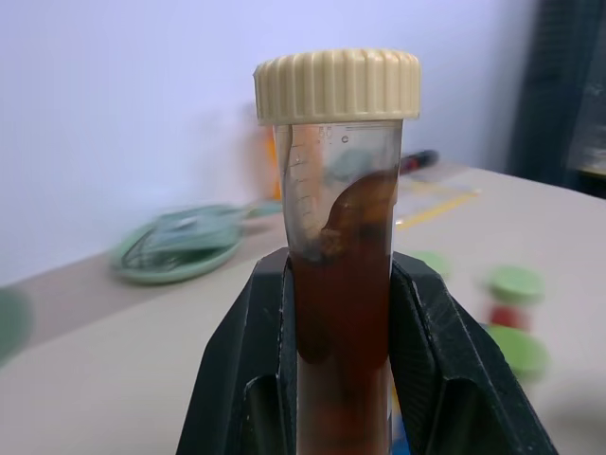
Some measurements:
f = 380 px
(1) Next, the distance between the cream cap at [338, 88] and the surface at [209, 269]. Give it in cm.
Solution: Approx. 48.8cm
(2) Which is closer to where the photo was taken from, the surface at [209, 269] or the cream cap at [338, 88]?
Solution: The cream cap at [338, 88]
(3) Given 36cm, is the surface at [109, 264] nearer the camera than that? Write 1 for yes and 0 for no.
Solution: 0
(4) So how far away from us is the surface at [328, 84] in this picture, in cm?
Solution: Approx. 6.7cm
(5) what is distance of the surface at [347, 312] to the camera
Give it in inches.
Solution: Approx. 3.1in
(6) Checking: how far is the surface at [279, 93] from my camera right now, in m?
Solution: Approx. 0.071m
